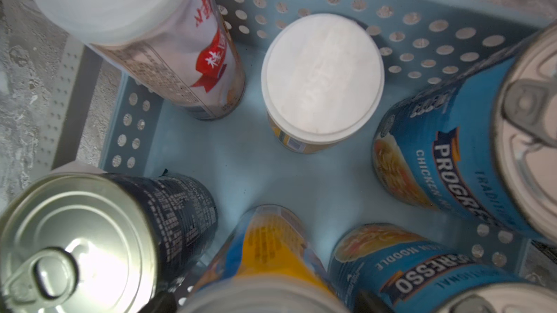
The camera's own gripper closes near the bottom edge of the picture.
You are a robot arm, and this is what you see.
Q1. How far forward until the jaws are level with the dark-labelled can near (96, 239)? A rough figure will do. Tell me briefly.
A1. Something like 13 millimeters.

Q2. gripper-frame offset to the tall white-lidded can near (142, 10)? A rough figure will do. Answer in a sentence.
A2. Using the gripper's own axes, the move from the fingertips to the tall white-lidded can near (142, 10) is 48 millimeters to the left, 98 millimeters up and 38 millimeters forward.

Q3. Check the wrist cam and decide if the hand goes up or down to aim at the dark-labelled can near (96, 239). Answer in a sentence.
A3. Head up to aim at the dark-labelled can near (96, 239).

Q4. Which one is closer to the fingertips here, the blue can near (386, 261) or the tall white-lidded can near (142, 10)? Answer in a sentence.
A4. The blue can is nearest.

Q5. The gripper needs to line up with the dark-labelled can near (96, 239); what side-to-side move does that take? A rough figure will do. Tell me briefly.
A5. Roughly 74 millimeters to the left.

